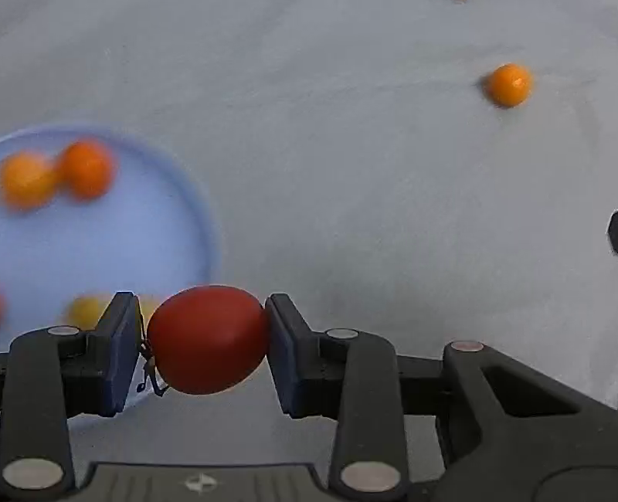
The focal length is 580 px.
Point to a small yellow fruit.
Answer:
(87, 310)

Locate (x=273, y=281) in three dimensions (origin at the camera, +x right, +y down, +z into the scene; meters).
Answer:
(-0.022, 0.019, 0.357)

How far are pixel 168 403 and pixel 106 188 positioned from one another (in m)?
0.139

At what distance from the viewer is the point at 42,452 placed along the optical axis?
0.209 feet

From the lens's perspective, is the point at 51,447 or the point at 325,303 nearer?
the point at 51,447

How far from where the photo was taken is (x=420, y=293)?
37.0cm

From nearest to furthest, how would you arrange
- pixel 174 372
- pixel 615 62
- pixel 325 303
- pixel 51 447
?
pixel 51 447, pixel 174 372, pixel 325 303, pixel 615 62

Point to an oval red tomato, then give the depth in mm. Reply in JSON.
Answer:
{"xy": [208, 340], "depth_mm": 134}

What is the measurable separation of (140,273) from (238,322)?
8.42 inches

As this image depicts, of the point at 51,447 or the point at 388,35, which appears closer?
the point at 51,447

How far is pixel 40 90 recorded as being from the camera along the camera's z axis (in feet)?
1.258

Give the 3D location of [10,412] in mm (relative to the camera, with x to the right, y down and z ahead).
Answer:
(-40, 24, 70)

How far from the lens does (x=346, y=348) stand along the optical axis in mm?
106

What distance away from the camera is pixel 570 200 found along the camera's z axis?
42.5cm

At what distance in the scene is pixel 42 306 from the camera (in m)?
0.313

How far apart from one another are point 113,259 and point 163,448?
11.8 cm

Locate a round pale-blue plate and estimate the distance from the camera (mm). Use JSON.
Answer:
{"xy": [99, 239], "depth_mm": 338}

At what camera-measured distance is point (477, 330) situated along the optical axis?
0.365 meters

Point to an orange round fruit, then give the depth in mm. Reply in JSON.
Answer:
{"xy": [508, 85], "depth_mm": 441}

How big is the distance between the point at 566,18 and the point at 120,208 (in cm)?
47.4

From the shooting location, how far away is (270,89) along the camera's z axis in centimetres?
42.2

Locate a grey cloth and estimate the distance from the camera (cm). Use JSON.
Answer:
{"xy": [300, 116], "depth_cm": 41.6}
